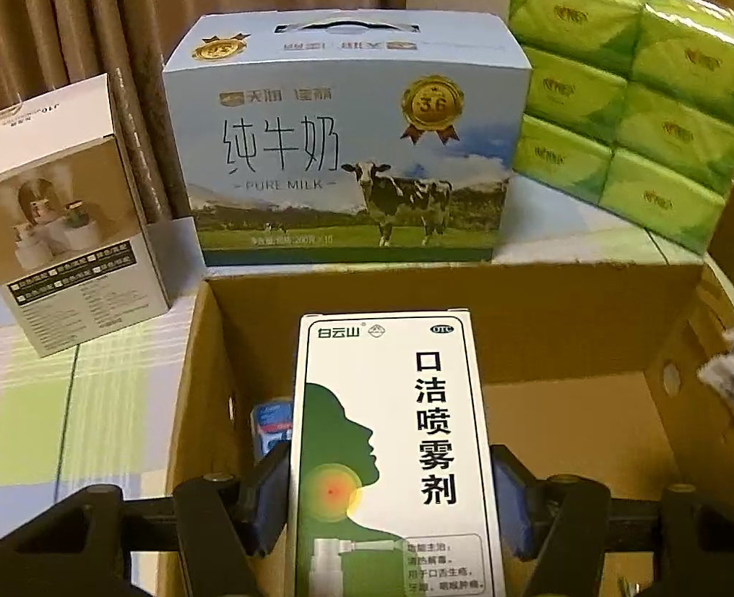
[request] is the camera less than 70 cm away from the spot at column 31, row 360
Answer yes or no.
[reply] Yes
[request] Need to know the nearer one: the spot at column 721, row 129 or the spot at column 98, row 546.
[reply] The spot at column 98, row 546
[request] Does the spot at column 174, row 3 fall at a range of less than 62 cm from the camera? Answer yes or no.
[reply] No
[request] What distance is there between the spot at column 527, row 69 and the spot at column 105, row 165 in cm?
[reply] Roughly 30.4 cm
